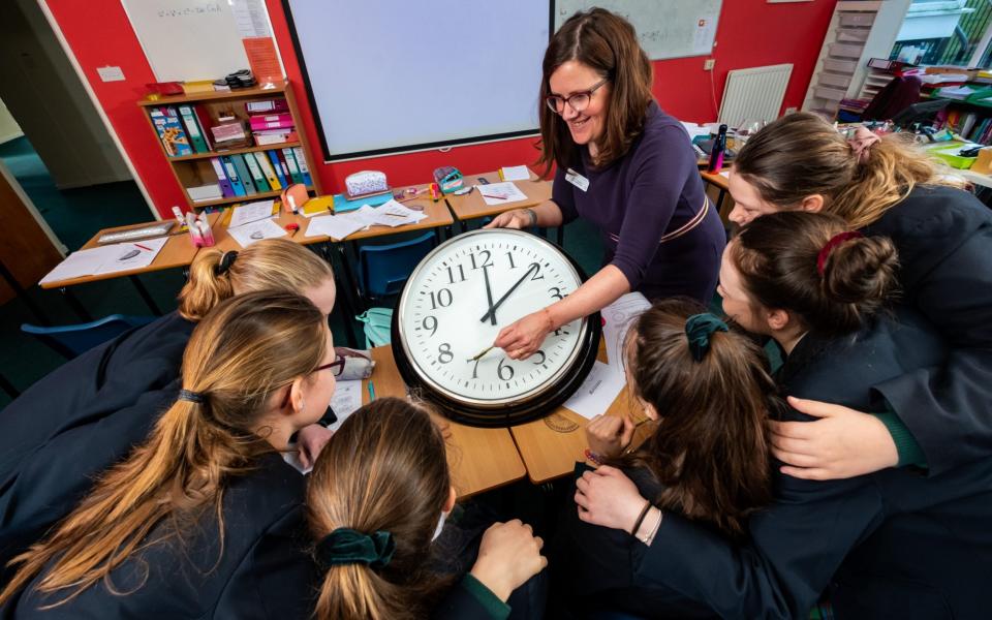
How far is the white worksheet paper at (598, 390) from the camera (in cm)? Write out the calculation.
Endpoints: (616, 367), (579, 415)
Physical size ≈ 18.0 cm
Size in the image = √((616 − 579)² + (415 − 367)²) = 61 px
Focal length ≈ 420 px
Depth = focal length × physical size / size in the image = 420 × 18.0 / 61 = 123.9 cm
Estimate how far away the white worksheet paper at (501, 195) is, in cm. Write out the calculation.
Endpoints: (476, 187), (527, 197)
Physical size ≈ 39.6 cm
Size in the image = √((527 − 476)² + (197 − 187)²) = 52 px
Depth = focal length × physical size / size in the image = 420 × 39.6 / 52 = 319.8 cm
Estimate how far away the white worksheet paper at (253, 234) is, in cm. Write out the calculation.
Endpoints: (233, 238), (281, 226)
Physical size ≈ 33.4 cm
Size in the image = √((281 − 233)² + (238 − 226)²) = 49 px
Depth = focal length × physical size / size in the image = 420 × 33.4 / 49 = 286.3 cm
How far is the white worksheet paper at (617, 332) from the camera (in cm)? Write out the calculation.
Endpoints: (640, 293), (608, 363)
Physical size ≈ 27.0 cm
Size in the image = √((640 − 608)² + (363 − 293)²) = 77 px
Depth = focal length × physical size / size in the image = 420 × 27.0 / 77 = 147.3 cm
